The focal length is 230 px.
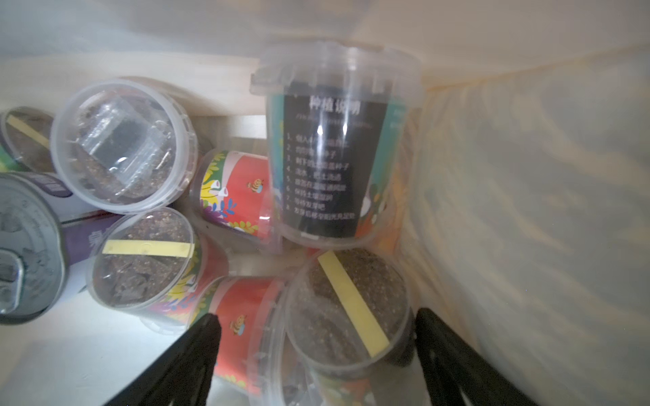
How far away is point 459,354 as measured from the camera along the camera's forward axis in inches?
2.72

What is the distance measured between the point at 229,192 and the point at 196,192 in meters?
0.023

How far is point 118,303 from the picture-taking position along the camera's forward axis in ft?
0.413

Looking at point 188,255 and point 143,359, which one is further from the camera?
point 143,359

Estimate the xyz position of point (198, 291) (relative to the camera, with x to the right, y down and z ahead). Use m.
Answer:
(-0.075, 0.055, 0.143)

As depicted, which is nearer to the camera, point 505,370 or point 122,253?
point 505,370

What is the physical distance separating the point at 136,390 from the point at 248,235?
0.090 m

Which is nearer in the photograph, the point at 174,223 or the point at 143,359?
the point at 174,223

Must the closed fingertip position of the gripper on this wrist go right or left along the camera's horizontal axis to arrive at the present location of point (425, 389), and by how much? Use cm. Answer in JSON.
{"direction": "right", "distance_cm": 4.3}

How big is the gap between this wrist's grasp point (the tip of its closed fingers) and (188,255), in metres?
0.090

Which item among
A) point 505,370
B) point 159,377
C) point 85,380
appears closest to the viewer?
point 159,377

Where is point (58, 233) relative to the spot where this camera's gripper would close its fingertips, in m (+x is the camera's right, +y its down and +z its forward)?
(-0.146, -0.031, 0.032)

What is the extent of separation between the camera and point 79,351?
186 millimetres

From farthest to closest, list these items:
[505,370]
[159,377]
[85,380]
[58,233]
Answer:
1. [85,380]
2. [58,233]
3. [505,370]
4. [159,377]

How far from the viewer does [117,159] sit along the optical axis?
0.443 feet

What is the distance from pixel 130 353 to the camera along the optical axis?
0.186m

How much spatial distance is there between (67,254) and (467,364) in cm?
19.8

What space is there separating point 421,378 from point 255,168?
0.430 ft

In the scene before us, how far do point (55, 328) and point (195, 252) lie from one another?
16.7 cm

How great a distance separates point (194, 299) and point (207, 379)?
0.214ft

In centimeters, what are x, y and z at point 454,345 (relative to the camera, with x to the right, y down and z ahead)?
(4.3, 4.4, 7.2)

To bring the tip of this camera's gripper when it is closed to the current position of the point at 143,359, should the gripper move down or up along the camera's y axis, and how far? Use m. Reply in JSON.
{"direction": "down", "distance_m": 0.073}

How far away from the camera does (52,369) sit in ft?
0.599

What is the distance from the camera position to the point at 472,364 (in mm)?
65

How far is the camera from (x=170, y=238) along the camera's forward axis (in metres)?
0.138

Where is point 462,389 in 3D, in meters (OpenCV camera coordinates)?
(0.043, 0.053, 0.067)

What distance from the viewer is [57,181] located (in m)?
0.128
